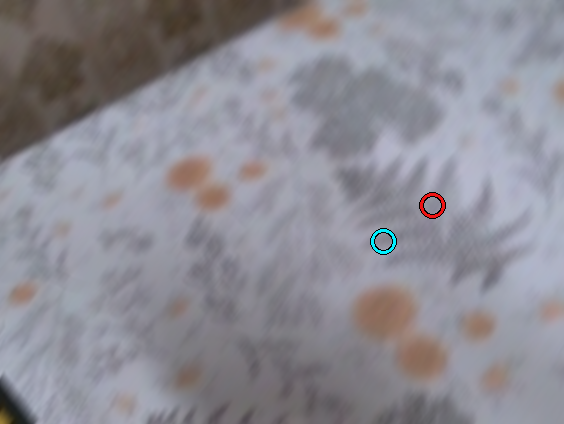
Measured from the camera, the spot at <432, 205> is 49.5cm away.
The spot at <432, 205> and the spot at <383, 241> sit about 4.4cm from each other.
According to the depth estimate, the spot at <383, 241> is 48.3cm from the camera.
